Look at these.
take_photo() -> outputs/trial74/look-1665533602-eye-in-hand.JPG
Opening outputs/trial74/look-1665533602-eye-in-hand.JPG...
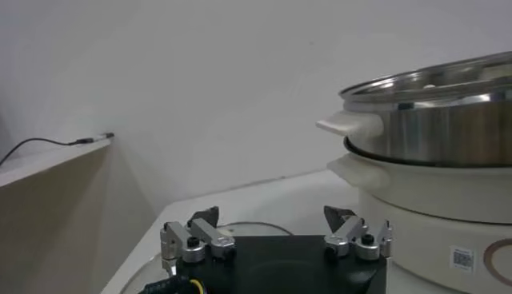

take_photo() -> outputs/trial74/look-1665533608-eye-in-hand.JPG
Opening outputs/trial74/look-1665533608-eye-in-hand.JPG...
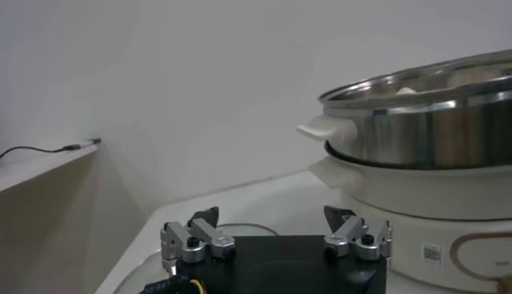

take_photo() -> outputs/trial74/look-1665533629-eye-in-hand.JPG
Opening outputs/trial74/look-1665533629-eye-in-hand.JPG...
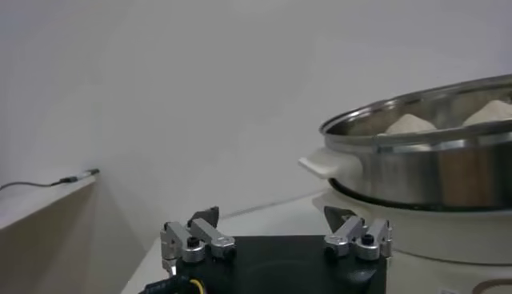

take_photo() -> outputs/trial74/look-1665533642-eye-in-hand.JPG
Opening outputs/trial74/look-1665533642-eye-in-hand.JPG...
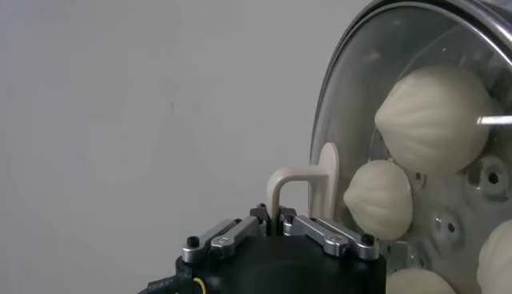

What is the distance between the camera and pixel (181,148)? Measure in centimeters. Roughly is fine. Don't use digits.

fifty-two centimetres

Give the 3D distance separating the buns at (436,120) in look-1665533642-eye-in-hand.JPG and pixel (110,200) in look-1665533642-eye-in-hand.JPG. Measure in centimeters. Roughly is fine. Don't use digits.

fifty-five centimetres

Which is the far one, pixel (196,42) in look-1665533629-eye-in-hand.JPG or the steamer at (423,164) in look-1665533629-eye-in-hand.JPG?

pixel (196,42) in look-1665533629-eye-in-hand.JPG

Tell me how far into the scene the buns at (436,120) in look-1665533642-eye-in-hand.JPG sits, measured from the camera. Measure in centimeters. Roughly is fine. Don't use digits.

sixteen centimetres

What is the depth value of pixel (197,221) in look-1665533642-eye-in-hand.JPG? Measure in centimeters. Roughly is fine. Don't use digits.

fifty-three centimetres

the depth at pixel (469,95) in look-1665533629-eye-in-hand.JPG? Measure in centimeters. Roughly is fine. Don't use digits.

forty centimetres

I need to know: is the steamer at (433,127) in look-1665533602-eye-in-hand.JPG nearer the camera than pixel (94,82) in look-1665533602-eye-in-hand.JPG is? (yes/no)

yes

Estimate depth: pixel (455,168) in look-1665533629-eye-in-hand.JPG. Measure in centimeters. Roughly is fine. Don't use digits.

twenty-one centimetres

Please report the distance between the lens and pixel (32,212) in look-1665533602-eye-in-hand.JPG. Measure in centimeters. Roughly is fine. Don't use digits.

seventy-two centimetres

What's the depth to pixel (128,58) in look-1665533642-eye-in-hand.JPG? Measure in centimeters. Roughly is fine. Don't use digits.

fifty centimetres

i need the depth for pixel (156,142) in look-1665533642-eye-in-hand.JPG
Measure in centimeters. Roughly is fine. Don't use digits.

fifty-two centimetres

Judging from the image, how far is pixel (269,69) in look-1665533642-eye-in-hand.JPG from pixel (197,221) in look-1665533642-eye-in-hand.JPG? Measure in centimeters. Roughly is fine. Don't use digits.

thirty-four centimetres

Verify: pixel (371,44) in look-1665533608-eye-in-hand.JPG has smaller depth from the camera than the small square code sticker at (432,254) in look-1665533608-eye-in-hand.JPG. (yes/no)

no

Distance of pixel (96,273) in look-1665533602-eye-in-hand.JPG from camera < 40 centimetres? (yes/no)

no

